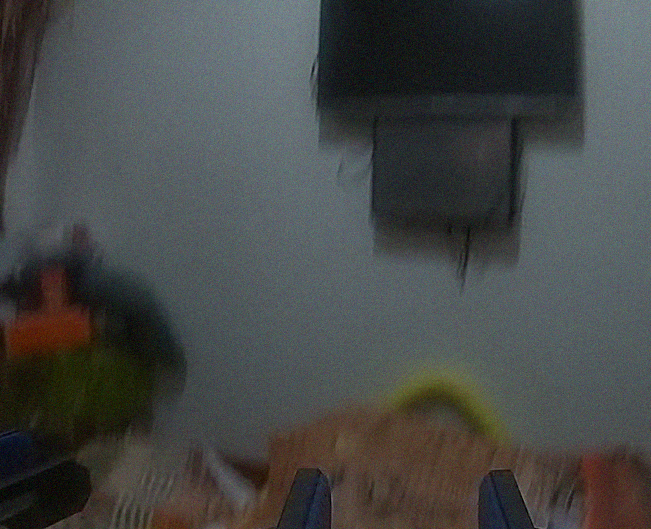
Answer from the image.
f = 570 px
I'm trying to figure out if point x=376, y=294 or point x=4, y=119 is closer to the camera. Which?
point x=376, y=294

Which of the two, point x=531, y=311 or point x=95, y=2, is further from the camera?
point x=95, y=2

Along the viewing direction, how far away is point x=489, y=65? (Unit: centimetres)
141

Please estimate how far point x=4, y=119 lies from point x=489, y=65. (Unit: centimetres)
179

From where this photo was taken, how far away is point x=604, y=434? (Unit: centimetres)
142

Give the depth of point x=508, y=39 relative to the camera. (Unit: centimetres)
139

